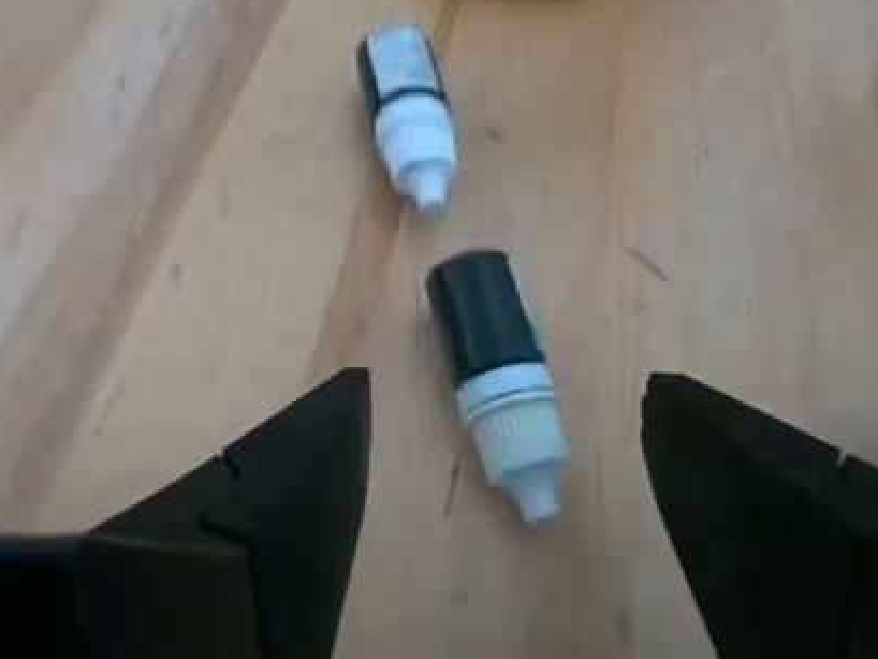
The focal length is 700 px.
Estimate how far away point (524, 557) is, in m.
0.122
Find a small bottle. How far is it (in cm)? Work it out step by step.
Position in the image: (402, 86)
Endpoints: (375, 130), (450, 111)
Size in the image = √((450 − 375)² + (130 − 111)²) = 77 px
True size ≈ 1.7 cm
Depth = focal length × true size / size in the image = 700 × 1.7 / 77 = 15.5 cm
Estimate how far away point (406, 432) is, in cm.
13.3
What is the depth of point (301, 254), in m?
0.152
